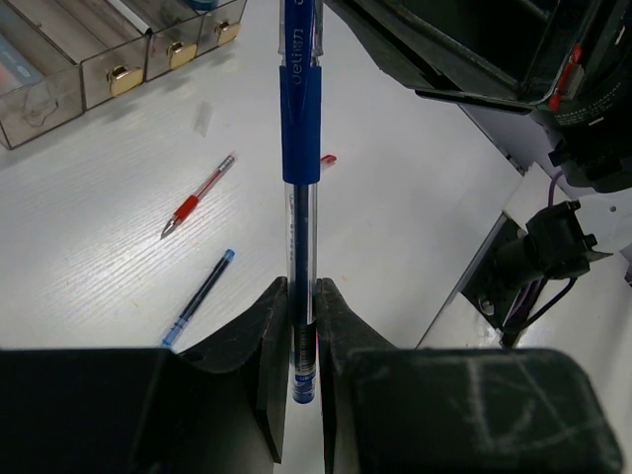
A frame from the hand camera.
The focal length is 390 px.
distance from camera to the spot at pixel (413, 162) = 23.3 inches
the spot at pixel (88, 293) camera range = 12.9 inches
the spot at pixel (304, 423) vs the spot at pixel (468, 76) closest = the spot at pixel (468, 76)
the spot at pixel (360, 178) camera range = 20.8 inches
